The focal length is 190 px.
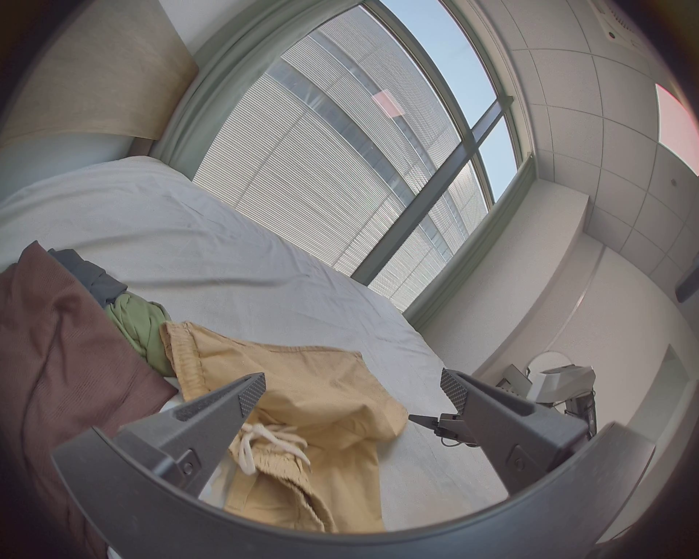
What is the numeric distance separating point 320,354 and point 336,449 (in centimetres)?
22.5

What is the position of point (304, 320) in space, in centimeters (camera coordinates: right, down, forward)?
(-12.1, 10.7, 49.3)

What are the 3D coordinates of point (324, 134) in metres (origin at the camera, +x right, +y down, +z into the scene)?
(-0.150, -0.871, 0.949)

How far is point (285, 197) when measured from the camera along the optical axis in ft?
3.482

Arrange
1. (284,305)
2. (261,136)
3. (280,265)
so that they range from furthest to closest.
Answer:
(261,136) > (280,265) > (284,305)

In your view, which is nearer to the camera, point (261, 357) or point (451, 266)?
point (261, 357)

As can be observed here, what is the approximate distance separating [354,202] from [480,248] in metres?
1.525

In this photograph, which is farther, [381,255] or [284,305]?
[381,255]

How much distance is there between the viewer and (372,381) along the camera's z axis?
0.456 metres

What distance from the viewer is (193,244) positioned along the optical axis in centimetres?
39.0

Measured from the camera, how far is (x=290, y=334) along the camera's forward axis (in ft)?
1.329

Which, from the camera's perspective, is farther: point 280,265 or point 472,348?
point 472,348

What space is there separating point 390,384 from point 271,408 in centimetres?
42.4

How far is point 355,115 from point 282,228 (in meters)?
0.865

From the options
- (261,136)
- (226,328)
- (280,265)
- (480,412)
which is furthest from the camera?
(261,136)

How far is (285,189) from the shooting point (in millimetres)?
1037

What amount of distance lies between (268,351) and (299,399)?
16.3cm

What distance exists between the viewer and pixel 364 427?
231mm

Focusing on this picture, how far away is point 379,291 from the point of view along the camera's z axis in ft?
5.550

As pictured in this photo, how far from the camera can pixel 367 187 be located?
49.26 inches

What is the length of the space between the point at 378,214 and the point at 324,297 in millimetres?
946

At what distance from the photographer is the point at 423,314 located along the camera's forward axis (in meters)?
1.968

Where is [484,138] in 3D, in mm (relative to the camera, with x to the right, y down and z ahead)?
(1232, -1296, 1230)
